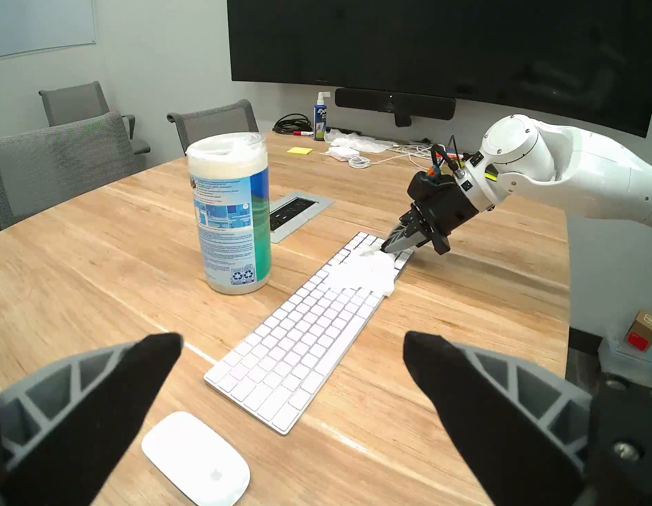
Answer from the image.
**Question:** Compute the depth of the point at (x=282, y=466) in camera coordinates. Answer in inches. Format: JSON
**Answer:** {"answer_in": 11.5}

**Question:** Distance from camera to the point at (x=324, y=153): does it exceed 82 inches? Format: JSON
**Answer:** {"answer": false}

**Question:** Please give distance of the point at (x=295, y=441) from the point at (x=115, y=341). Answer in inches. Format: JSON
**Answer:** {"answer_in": 10.5}

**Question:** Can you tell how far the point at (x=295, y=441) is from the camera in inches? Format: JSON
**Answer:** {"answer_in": 12.4}

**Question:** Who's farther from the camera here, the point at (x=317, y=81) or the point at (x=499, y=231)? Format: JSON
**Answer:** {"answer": "point at (x=317, y=81)"}

